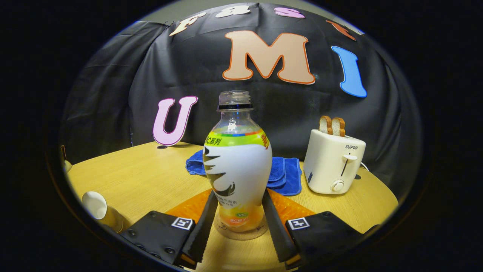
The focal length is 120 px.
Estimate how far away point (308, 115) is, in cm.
34.4
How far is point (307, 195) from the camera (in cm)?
19.9
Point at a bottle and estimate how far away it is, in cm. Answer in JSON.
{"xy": [237, 148], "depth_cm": 8.2}
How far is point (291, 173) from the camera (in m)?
0.279
